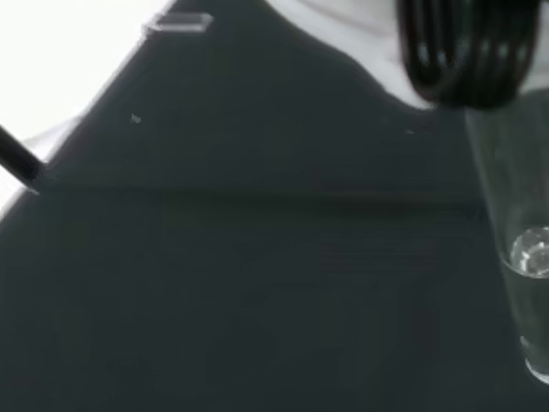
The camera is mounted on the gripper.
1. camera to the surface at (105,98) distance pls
Approx. 73cm
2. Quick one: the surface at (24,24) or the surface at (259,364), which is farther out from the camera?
The surface at (24,24)
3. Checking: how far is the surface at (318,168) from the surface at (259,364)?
Approx. 15cm
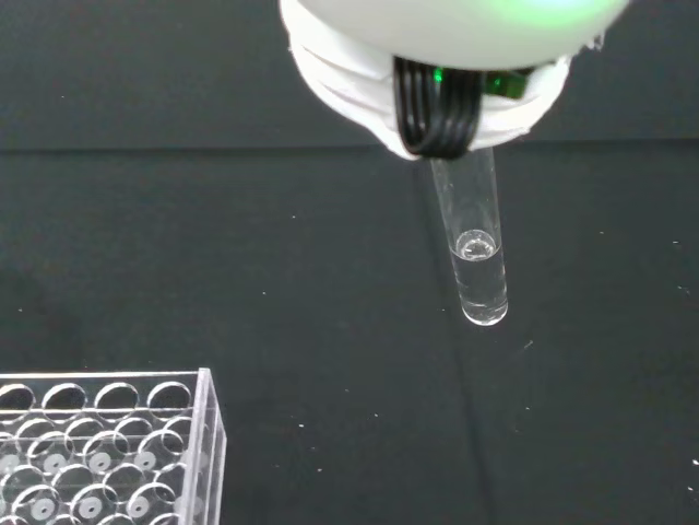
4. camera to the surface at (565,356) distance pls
Approx. 42cm
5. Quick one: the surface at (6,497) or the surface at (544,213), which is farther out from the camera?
The surface at (544,213)
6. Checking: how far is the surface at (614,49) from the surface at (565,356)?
Approx. 38cm
